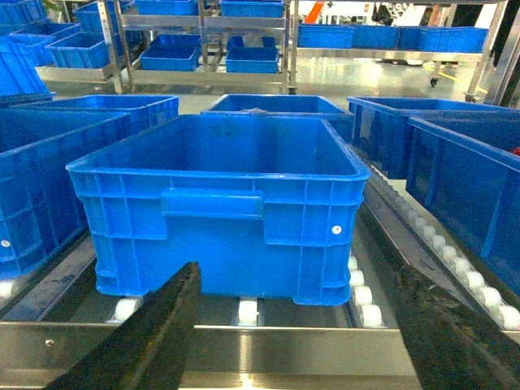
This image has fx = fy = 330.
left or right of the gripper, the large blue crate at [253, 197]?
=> left
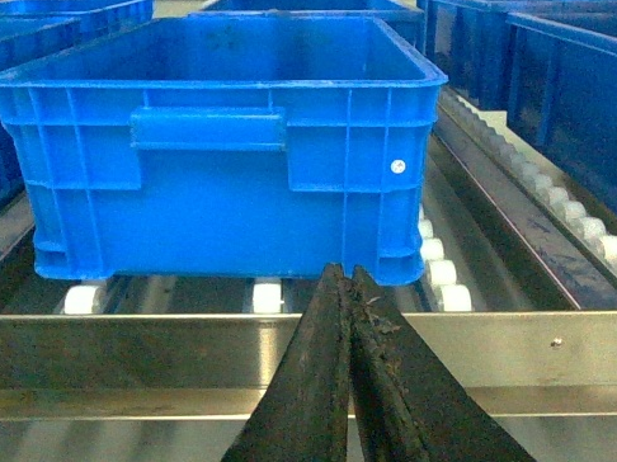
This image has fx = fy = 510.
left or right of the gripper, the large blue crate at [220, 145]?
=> left
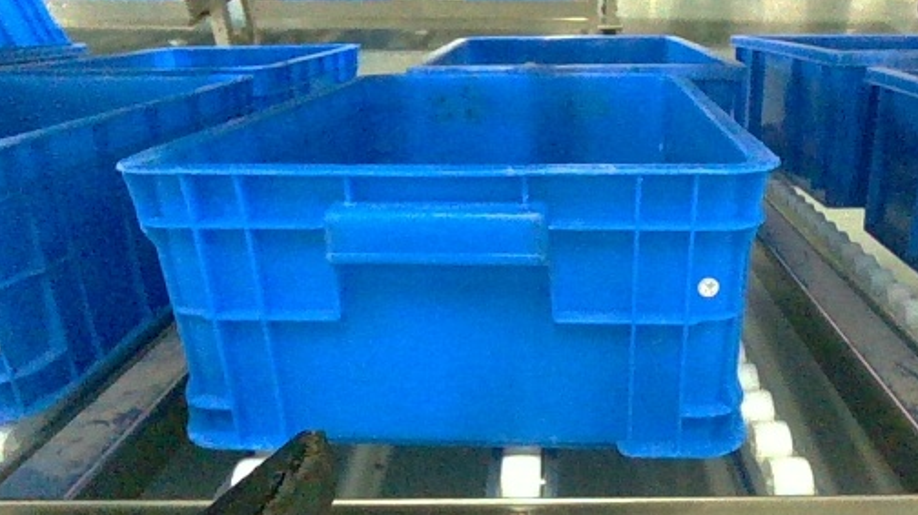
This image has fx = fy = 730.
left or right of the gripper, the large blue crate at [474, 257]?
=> left
